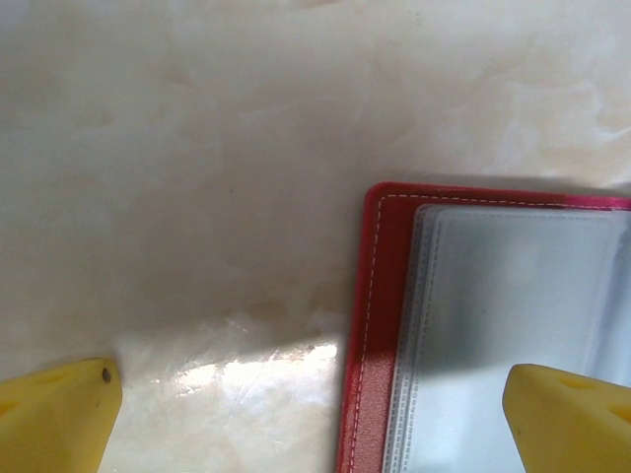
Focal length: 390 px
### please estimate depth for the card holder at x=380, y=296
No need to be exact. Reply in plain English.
Relative to the camera, the card holder at x=380, y=296 sits at a depth of 4 inches.

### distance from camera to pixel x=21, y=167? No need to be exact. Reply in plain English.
The distance from the camera to pixel x=21, y=167 comes out to 3 inches.

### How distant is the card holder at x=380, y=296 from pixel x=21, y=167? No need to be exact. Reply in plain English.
Straight-line distance, pixel x=21, y=167 to the card holder at x=380, y=296: 3 inches.

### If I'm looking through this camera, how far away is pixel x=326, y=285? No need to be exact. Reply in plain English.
The depth at pixel x=326, y=285 is 4 inches.

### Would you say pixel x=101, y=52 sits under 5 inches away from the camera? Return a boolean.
true

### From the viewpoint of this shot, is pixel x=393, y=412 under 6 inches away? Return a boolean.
true

